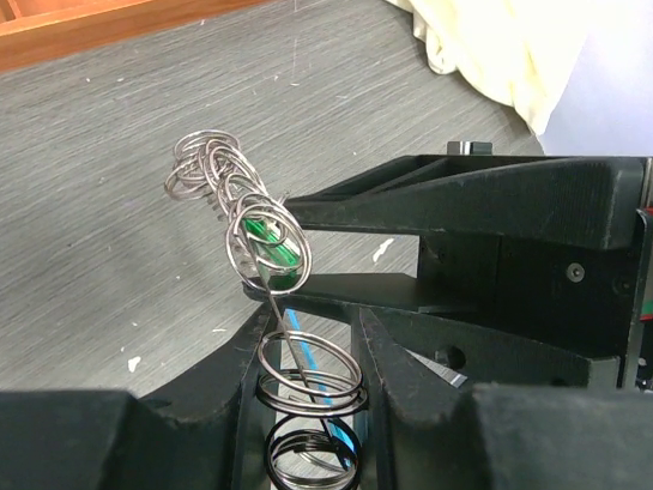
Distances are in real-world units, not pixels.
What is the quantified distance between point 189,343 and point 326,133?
216 millimetres

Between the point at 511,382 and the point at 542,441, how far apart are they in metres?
0.117

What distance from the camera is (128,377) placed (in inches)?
12.60

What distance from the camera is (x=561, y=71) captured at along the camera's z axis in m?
0.502

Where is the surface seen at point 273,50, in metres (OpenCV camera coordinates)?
(-0.045, -0.166, 0.408)

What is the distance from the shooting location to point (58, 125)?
0.317 m

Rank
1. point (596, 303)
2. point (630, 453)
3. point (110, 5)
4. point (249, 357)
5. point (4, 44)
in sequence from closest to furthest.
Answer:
point (630, 453) < point (249, 357) < point (596, 303) < point (4, 44) < point (110, 5)

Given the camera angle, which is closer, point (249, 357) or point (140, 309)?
point (249, 357)

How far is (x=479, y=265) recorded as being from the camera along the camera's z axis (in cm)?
17.1

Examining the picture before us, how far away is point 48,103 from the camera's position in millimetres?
316

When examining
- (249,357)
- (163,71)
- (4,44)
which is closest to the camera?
(249,357)

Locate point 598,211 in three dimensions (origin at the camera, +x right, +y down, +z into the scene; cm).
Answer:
(6.7, -0.8, 11.6)

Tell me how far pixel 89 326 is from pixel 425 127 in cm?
36.0

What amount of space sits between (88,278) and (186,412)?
28.7cm

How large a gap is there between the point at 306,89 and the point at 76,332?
0.270 meters

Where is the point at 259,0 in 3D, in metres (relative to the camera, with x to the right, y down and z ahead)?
(-0.056, -0.205, 0.399)

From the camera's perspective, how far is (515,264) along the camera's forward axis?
0.512 ft

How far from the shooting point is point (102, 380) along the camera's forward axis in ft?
1.023

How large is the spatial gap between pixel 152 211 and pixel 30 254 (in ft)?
0.274

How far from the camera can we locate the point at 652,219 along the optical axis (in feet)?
0.391

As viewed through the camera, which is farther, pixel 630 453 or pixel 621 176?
pixel 621 176

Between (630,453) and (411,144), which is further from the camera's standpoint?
(411,144)

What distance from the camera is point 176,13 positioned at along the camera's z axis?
346 mm
